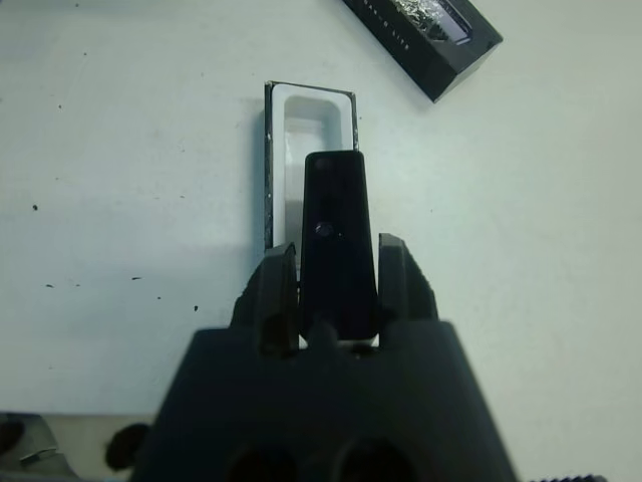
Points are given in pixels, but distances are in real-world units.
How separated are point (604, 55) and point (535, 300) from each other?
23.8 centimetres

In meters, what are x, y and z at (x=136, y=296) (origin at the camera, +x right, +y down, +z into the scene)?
(-0.093, 0.019, 0.143)

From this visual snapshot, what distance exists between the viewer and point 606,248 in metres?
0.213

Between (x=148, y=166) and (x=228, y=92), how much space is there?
0.198 feet

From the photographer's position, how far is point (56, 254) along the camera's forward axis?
0.138m

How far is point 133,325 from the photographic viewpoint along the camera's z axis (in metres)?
0.141

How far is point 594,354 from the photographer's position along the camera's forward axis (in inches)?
7.71

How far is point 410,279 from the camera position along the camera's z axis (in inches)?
3.44

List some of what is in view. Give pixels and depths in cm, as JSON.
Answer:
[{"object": "box", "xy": [311, 136], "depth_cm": 17.0}]

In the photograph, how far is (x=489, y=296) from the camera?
186mm

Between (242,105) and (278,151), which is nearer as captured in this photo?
(278,151)

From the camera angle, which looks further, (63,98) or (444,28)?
(444,28)

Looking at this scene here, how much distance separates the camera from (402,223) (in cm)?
18.1

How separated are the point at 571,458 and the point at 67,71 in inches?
14.39

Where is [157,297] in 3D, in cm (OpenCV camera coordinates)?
(-8.4, 1.9, 14.5)

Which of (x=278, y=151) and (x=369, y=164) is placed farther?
(x=369, y=164)

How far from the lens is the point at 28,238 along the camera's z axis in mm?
136

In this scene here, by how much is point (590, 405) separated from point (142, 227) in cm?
28.8
